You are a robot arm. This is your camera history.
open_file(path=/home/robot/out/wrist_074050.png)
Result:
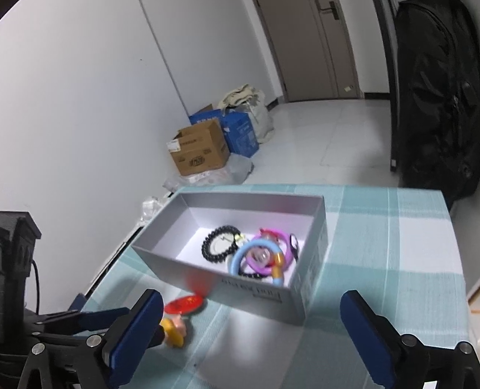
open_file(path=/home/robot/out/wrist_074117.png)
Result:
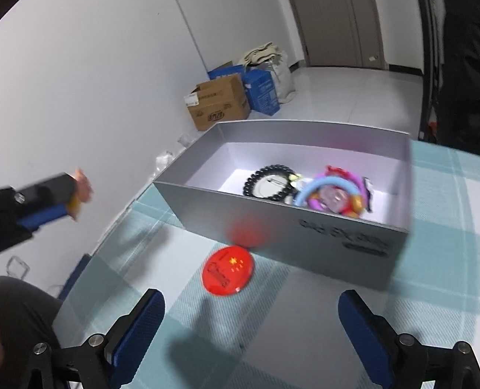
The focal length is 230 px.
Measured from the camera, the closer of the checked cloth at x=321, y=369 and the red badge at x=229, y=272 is the checked cloth.
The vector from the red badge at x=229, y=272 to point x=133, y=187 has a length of 0.972 meters.
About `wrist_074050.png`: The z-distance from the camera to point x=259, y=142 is 1.562 meters.
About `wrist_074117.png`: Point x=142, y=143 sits 0.988 meters from the camera.
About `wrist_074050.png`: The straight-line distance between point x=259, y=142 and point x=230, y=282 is 1.477 meters.
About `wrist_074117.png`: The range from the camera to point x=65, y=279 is 0.724 meters.
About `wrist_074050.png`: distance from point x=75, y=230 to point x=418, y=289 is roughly 1.100 meters
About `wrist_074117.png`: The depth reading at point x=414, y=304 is 0.099 meters.
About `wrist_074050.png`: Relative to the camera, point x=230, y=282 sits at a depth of 0.156 meters.
